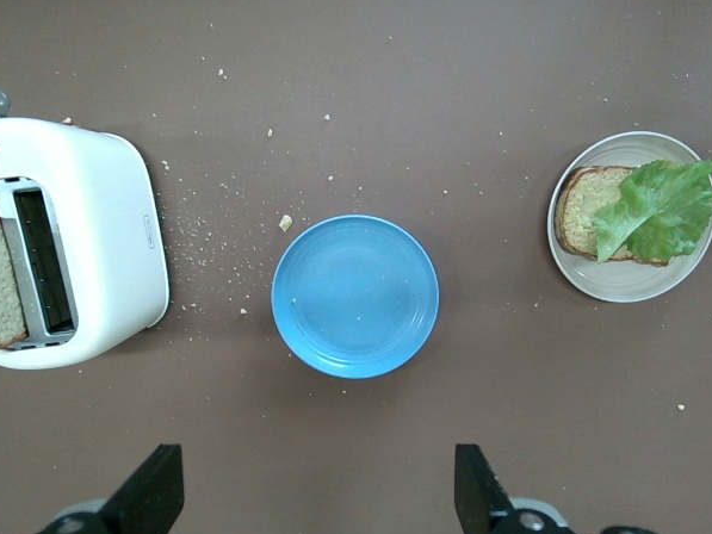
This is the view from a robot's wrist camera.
Question: i need the depth for the point at (149, 291)
In centimetres, please. Number only.
Answer: 50.0

Question: Any idea how far the point at (376, 237) is from the point at (167, 259) (centimetres)? Number only.
Answer: 25.5

Question: The point at (376, 237) — depth (centimetres)? Number only.
Answer: 54.9

Question: What is the Euclidean distance between the point at (181, 60) and the point at (149, 291) (centimetres)? Number only.
Answer: 26.6

Question: How far off is the point at (605, 461) from whoever took this picture (centimetres)? Number only.
Answer: 61.1

Question: What is the true 3D distance from the point at (605, 461) to the point at (669, 327) (centimetres)? Number only.
Answer: 19.7

